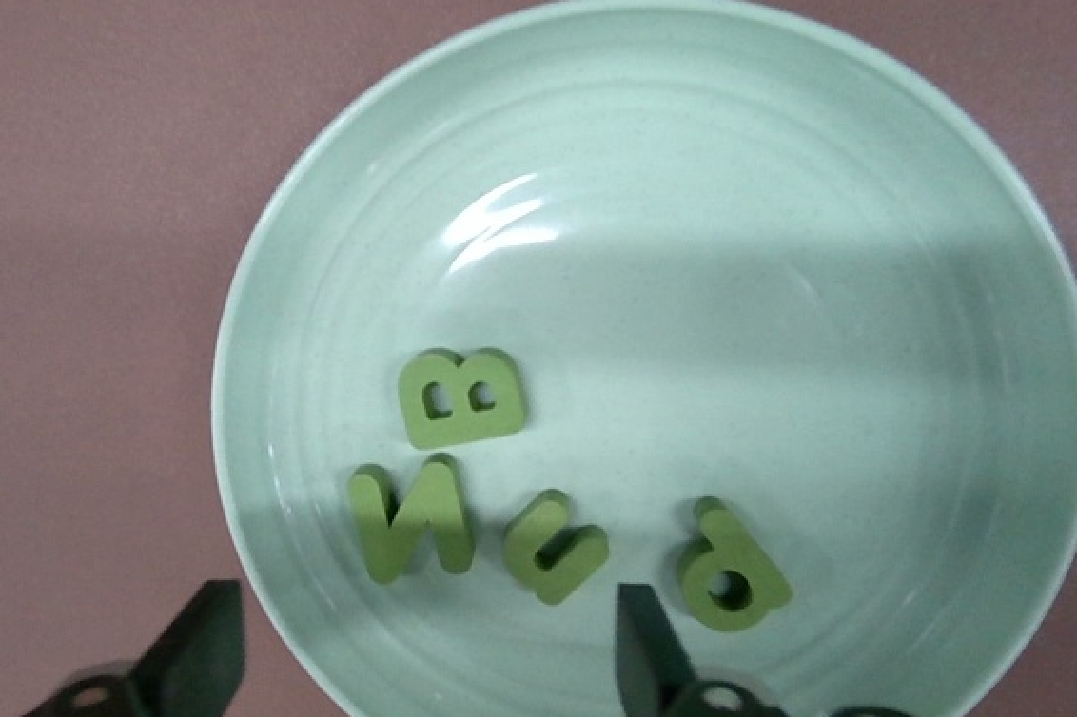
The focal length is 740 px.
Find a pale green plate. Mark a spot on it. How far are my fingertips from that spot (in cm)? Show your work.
Where the fingertips would meet: at (427, 632), depth ≈ 16.4 cm
Pale green plate: at (775, 288), depth ≈ 18.2 cm
Ahead = object depth − fingertip depth = 18.2 − 16.4 = 1.8 cm
Right of the fingertips ≈ 8.5 cm
Down from the fingertips ≈ -7.9 cm
Straight-line distance = √(ahead² + right² + down²) = √(1.8² + 8.5² + (-7.9)²) = 11.7 cm
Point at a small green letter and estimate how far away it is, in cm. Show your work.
Position in the image: (457, 402)
Edges: (402, 404), (518, 383)
Span in the image = √((518 − 402)² + (404 − 383)²) = 118 px
Physical span ≈ 3.1 cm
Depth = focal length × physical span / span in the image = 740 × 3.1 / 118 = 19.4 cm
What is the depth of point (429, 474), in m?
0.198
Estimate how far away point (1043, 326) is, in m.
0.156
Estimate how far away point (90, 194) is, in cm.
20.9
